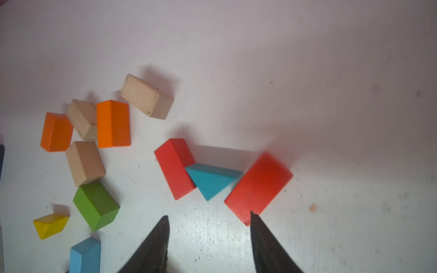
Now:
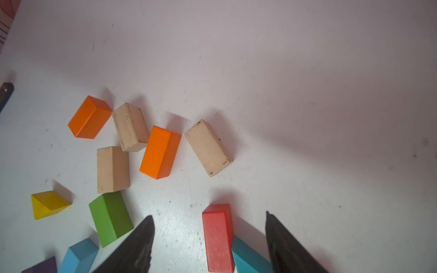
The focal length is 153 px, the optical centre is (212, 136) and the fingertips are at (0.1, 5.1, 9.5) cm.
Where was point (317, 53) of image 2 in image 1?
out of view
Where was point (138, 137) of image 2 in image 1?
[89, 121]
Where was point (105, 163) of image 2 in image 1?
[73, 158]
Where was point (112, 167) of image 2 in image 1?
[80, 159]
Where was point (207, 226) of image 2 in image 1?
[162, 163]
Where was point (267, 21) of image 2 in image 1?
out of view
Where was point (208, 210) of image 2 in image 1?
[158, 148]
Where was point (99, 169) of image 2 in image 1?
[71, 166]
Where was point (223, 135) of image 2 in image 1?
[159, 84]
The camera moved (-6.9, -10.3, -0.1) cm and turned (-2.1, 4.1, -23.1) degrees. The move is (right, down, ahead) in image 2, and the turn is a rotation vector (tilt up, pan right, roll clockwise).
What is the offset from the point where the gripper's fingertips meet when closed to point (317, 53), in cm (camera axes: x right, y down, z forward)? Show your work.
In image 1: out of view, so can't triangulate
Estimated depth ≈ 19.2 cm
Right of the camera ≈ 13.2 cm
Down from the camera ≈ -9.7 cm
From the fingertips = (right, down, depth) - fingertips = (13.2, -9.7, 19.2) - (0.1, 5.1, 9.5) = (13.1, -14.8, 9.7) cm
Between the fingers? no
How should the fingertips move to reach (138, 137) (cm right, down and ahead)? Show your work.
In image 1: (89, 121)
Lens distortion: small
Without the rotation = (89, 121) rotated by (2.1, -4.1, 23.1) degrees = (87, 62)
Parallax in y = 62 - 137 = -75 px
Pixels from centre = 62 - 136 = -74 px
Depth = (focal length × move down - pixels from centre × move ahead) / parallax = (153 × (-10.3) - (-74) × (-0.1)) / (-75) = (-1575.9 - 7.4) / (-75) = -1583.3 / (-75) = 21.1 cm
Right of the camera = (x - centre x) × depth / focal length = (138 - 212) × 21.1 / 153 = -10.2 cm
Down from the camera = (y - centre y) × depth / focal length = (137 - 136) × 21.1 / 153 = 0.1 cm
From the fingertips = (right, down, depth) - fingertips = (-10.2, 0.1, 21.1) - (0.1, 5.1, 9.5) = (-10.3, -5.0, 11.6) cm
Between the fingers? no
